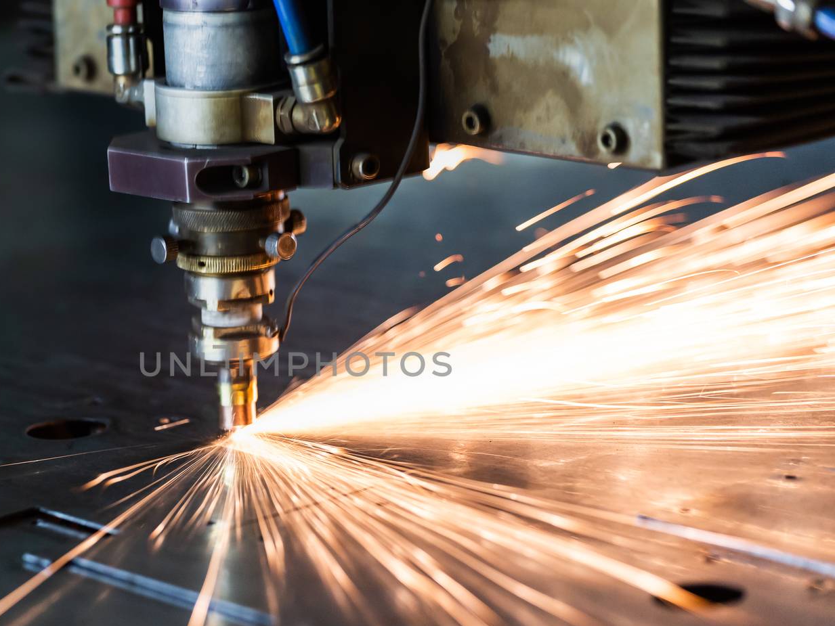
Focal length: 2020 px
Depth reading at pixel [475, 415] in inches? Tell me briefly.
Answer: By my estimate, pixel [475, 415] is 45 inches from the camera.
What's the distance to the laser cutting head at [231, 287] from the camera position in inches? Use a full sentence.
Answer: The laser cutting head at [231, 287] appears at a camera distance of 40 inches.
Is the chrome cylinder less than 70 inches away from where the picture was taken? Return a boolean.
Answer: true
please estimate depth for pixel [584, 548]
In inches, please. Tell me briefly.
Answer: The distance between the lens and pixel [584, 548] is 37 inches.
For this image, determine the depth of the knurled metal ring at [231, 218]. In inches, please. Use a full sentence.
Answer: In camera coordinates, the knurled metal ring at [231, 218] has a depth of 39 inches.
